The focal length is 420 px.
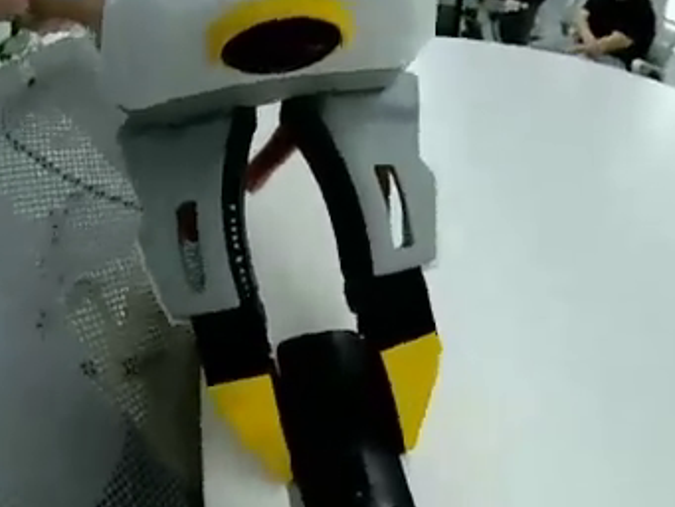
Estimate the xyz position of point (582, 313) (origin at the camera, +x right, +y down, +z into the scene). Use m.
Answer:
(0.137, 0.028, 0.205)

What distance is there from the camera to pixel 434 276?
0.228 meters

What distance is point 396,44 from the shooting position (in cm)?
8.8

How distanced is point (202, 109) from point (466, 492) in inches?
6.47

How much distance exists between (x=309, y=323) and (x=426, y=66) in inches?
18.41

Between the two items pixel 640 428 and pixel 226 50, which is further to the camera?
pixel 640 428

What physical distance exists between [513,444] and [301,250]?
6.19 inches

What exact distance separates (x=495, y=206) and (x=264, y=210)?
6.22 inches

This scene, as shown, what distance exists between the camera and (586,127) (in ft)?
1.348

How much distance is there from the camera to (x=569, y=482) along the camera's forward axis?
0.447 ft

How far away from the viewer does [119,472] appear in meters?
0.169

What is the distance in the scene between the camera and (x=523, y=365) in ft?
0.597

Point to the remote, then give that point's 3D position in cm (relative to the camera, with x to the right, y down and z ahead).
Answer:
(349, 452), at (0.4, 7.4, 14.3)

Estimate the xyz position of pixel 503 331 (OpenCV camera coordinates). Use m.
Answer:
(0.084, 0.037, 0.197)

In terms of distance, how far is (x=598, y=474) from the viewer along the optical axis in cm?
13.7

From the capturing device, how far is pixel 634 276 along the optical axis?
0.228m

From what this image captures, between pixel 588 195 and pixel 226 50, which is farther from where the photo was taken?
pixel 588 195

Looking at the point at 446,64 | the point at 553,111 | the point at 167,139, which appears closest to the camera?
the point at 167,139
